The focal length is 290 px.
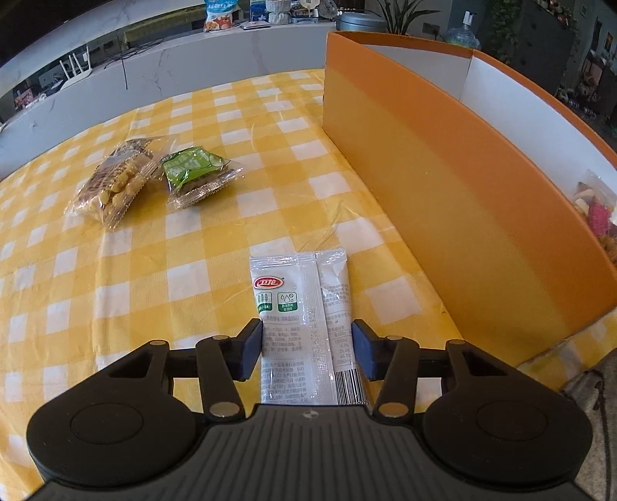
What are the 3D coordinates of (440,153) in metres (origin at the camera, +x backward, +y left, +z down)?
(-0.141, -0.072, -0.057)

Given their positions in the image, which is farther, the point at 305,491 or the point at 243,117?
the point at 243,117

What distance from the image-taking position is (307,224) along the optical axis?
213 millimetres

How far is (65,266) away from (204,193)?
0.145m

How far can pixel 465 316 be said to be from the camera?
157 millimetres

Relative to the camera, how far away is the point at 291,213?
0.718 feet

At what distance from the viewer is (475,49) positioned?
55.45 inches

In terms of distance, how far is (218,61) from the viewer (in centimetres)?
115.7

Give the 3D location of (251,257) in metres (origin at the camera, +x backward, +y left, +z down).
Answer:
(-0.195, 0.040, 0.000)

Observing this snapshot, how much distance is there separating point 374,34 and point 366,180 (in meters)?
0.154

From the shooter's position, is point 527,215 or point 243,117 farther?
point 243,117

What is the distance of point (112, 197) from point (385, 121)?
0.210 m

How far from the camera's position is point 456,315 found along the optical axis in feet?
0.543

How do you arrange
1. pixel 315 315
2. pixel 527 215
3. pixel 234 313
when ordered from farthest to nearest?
1. pixel 234 313
2. pixel 315 315
3. pixel 527 215

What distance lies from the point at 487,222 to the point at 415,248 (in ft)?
0.240

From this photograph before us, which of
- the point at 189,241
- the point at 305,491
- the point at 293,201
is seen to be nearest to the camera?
the point at 305,491

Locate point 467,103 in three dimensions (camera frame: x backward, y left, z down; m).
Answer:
(-0.302, -0.209, -0.204)

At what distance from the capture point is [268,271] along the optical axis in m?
0.162

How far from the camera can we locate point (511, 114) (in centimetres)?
24.5

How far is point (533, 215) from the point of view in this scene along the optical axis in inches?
3.74

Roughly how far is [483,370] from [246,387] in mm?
111

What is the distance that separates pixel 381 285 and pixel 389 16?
185.7 cm

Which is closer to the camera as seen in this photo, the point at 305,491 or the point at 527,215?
the point at 305,491
